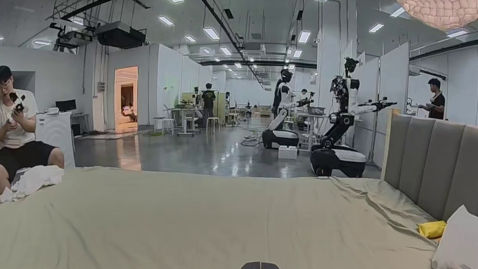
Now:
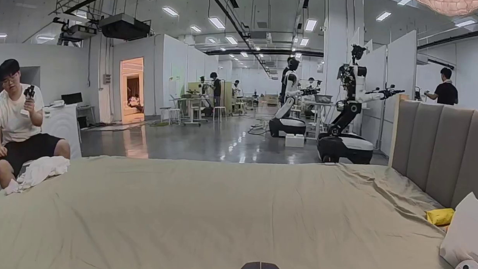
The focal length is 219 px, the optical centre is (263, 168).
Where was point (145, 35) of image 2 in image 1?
[141, 43]
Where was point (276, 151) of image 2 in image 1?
[268, 163]
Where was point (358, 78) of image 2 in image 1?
[351, 90]
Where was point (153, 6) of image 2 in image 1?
[149, 15]
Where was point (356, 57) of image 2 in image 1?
[349, 70]
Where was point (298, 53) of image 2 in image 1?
[291, 65]
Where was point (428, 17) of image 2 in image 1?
[421, 28]
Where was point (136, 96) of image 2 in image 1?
[129, 105]
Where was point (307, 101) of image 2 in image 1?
[299, 112]
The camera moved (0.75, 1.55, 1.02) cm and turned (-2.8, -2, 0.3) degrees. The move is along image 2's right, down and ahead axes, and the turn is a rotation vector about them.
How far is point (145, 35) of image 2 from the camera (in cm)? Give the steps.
Match in image 1: (141, 43)
Lens distortion: too large to triangulate
Depth ~ 550.2 cm
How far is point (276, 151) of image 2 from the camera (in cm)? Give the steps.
Match in image 1: (268, 163)
Lens distortion: small
Without the rotation = (268, 163) rotated by (2.8, 2, -0.3) degrees = (276, 152)
Disparity in y = 152 - 151 = 1 px, too small to triangulate
Depth ~ 319.9 cm
